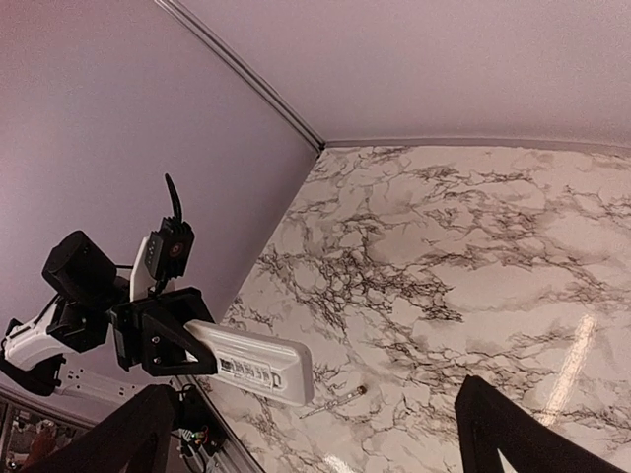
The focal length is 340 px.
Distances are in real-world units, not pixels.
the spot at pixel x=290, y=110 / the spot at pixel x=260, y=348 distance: 31.5 inches
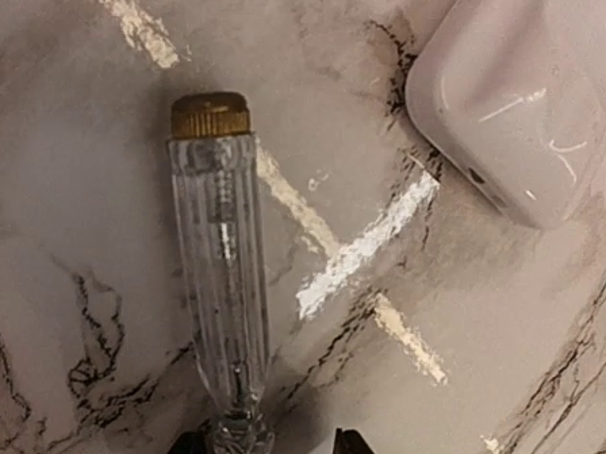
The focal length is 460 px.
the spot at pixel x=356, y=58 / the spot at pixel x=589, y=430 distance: 6.2 inches
